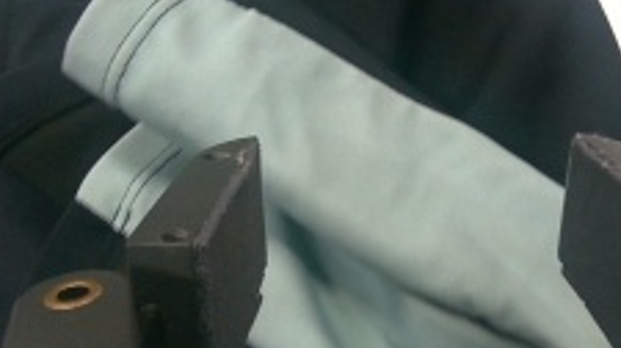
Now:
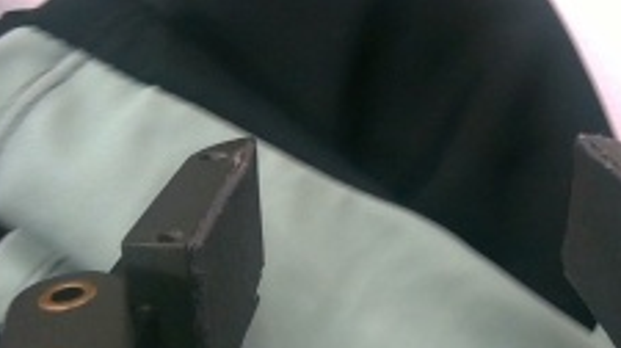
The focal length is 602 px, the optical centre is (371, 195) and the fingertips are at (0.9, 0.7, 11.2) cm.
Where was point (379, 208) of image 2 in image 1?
[437, 118]
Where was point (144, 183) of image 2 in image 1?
[254, 83]
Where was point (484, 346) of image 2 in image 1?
[527, 228]
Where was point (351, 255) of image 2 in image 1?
[418, 151]
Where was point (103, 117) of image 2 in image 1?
[216, 30]
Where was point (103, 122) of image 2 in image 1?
[216, 35]
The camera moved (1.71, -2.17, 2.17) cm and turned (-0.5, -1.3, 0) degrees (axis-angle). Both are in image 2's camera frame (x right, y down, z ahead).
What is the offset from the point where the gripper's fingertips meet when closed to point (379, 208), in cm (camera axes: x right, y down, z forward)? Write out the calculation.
In image 1: (437, 118)
Lens distortion: small
Without the rotation = (437, 118) rotated by (0.5, 1.3, 0) degrees = (451, 112)
Parallax in y = 112 − 208 = -96 px
Pixels from centre = 112 − 195 = -83 px
Depth = (focal length × move down − pixels from centre × move ahead) / parallax = (602 × (-2.17) − (-83) × 2.17) / (-96) = (-1306.34 − (-180.11)) / (-96) = -1126.23 / (-96) = 11.7 cm
Right of the camera = (x − centre x) × depth / focal length = (379 − 371) × 11.7 / 602 = 0.2 cm
Down from the camera = (y − centre y) × depth / focal length = (208 − 195) × 11.7 / 602 = 0.3 cm
Offset = (right, down, depth) − fingertips = (0.2, 0.3, 11.7) − (0.9, 0.7, 11.2) = (-0.7, -0.4, 0.5) cm
Would the fingertips close on that exact spot? maybe
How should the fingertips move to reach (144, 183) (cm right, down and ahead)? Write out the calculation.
In image 1: (254, 83)
Lens distortion: small
Without the rotation = (254, 83) rotated by (0.5, 1.3, 0) degrees = (268, 78)
Parallax in x = 268 − 144 = 124 px
Pixels from centre = 268 − 371 = -103 px
Depth = (focal length × move right − pixels from centre × move ahead) / parallax = (602 × 1.71 − (-103) × 2.17) / 124 = (1029.42 − (-223.51)) / 124 = 1252.93 / 124 = 10.1 cm
Right of the camera = (x − centre x) × depth / focal length = (144 − 371) × 10.1 / 602 = -3.8 cm
Down from the camera = (y − centre y) × depth / focal length = (183 − 195) × 10.1 / 602 = -0.2 cm
Offset = (right, down, depth) − fingertips = (-3.8, -0.2, 10.1) − (0.9, 0.7, 11.2) = (-4.7, -0.9, -1.1) cm
Would the fingertips close on that exact spot? maybe
